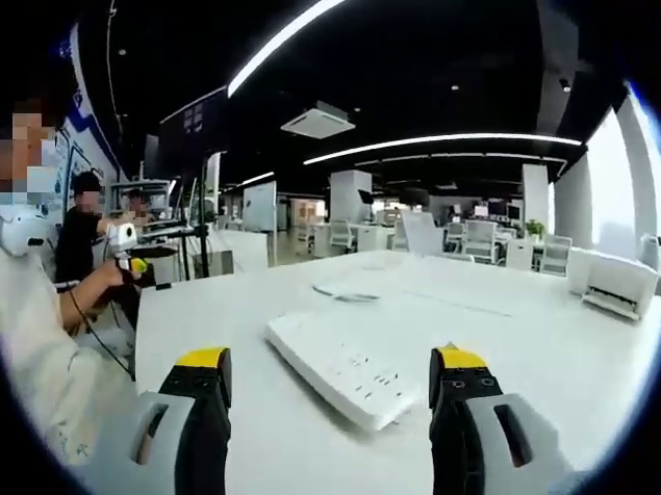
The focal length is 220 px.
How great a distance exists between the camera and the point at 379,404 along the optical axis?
0.467 ft

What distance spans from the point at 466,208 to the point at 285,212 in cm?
441.1

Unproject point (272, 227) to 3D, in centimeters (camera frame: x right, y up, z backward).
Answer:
(-68.7, 24.1, -252.2)

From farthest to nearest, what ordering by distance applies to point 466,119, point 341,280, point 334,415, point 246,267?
point 466,119
point 246,267
point 341,280
point 334,415

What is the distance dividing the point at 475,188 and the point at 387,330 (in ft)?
18.495

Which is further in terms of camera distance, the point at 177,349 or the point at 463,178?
the point at 463,178

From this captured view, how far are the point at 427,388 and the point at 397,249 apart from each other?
361.4cm

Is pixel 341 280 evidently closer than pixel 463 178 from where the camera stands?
Yes

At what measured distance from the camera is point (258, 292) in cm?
51.7

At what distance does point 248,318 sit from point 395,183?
536.8 centimetres

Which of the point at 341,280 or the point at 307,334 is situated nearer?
the point at 307,334

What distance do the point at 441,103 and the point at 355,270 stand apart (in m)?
3.220

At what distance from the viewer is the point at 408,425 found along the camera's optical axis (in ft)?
0.472

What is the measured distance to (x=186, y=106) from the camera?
0.835m

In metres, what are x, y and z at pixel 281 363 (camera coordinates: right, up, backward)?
(-0.063, -0.150, -0.250)

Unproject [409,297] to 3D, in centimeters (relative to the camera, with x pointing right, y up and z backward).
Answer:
(19.1, -12.2, -49.7)

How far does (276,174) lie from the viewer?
486.5 centimetres

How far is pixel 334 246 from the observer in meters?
4.496

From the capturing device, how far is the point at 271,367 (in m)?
0.238

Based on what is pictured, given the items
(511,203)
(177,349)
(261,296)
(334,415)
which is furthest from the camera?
(511,203)

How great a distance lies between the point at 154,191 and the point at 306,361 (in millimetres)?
5203

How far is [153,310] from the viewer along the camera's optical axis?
0.339 m

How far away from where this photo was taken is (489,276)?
2.151 feet
